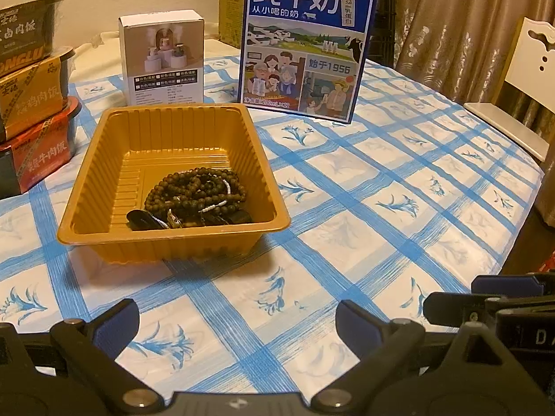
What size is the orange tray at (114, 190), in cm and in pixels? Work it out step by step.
Physical span ≈ 21.5 cm
Edge pixels: (72, 187), (275, 179)
Apparent span = √((275 - 72)² + (187 - 179)²) = 203 px
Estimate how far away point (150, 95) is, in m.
0.527
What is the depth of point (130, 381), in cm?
6.4
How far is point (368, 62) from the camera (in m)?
1.007
